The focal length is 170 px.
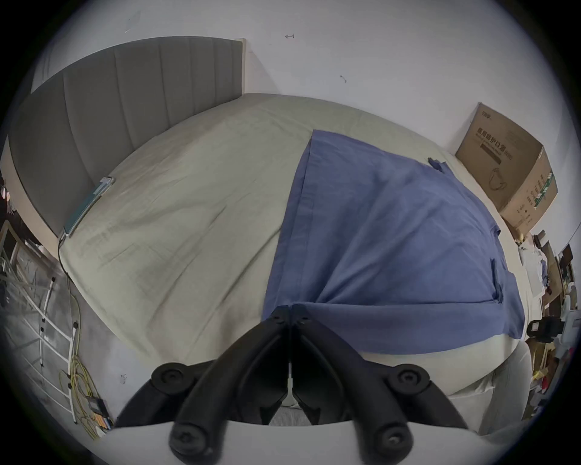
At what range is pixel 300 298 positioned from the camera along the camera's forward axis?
0.146 meters

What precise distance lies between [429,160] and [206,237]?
0.687 metres

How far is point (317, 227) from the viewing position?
0.199m

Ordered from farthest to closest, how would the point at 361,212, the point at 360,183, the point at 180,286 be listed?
1. the point at 360,183
2. the point at 361,212
3. the point at 180,286

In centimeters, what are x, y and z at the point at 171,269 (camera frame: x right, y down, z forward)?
(-12.7, 3.8, 15.1)

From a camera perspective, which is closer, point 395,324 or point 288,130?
point 395,324

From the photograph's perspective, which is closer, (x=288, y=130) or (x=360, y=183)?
(x=360, y=183)

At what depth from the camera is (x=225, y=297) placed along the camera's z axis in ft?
0.471

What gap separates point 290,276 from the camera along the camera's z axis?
0.528ft

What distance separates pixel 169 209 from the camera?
0.656 feet

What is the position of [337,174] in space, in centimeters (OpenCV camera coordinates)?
(8.0, -10.1, 27.5)

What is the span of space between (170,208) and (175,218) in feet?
0.081

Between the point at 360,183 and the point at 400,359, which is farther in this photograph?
the point at 360,183

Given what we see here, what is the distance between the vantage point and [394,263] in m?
0.176

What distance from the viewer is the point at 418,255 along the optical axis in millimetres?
184

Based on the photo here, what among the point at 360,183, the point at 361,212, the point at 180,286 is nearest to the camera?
the point at 180,286

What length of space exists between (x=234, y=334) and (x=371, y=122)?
0.843 meters

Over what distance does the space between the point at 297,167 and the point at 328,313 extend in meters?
0.232

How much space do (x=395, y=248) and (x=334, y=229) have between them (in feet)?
0.265

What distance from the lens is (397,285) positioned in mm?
160

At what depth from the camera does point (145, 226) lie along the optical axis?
0.585 feet

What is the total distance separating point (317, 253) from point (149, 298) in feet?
0.603

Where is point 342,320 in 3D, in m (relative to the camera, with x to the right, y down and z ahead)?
(0.045, 0.076, 0.133)
